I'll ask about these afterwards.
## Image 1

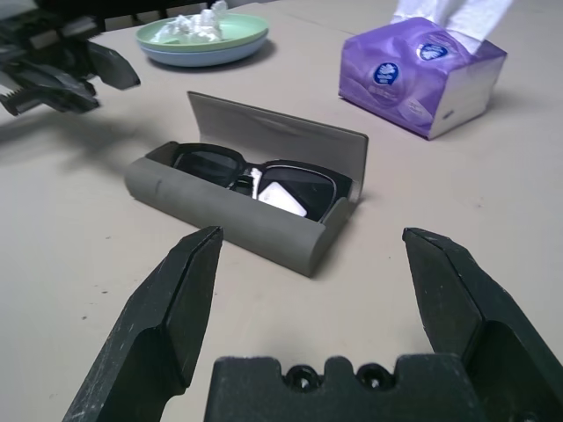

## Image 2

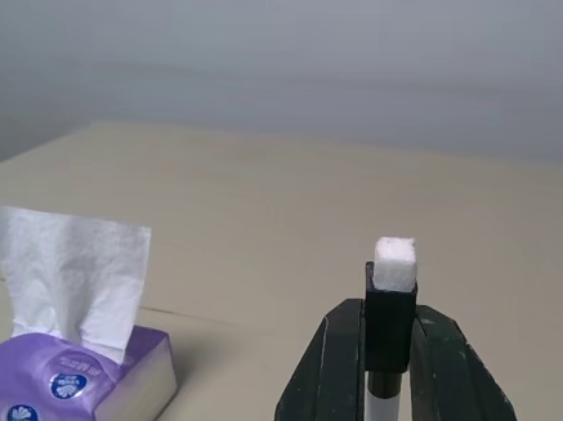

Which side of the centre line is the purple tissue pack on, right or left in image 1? right
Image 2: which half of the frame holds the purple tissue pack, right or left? left
